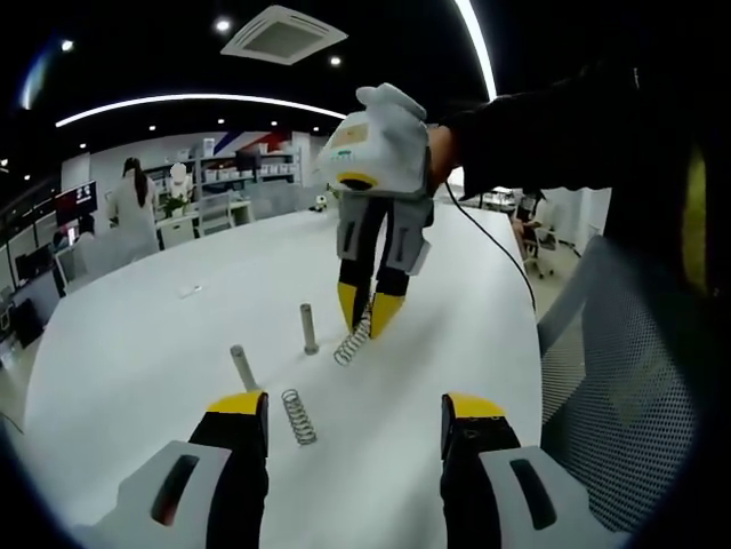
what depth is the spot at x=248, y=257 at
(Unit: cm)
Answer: 59.2 cm
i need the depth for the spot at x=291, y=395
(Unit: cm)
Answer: 20.3 cm
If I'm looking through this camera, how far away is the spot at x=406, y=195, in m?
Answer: 0.175 m
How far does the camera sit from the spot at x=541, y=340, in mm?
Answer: 282 mm
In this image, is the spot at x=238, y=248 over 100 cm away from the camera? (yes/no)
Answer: no
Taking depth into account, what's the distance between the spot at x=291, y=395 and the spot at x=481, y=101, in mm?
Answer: 5520 mm
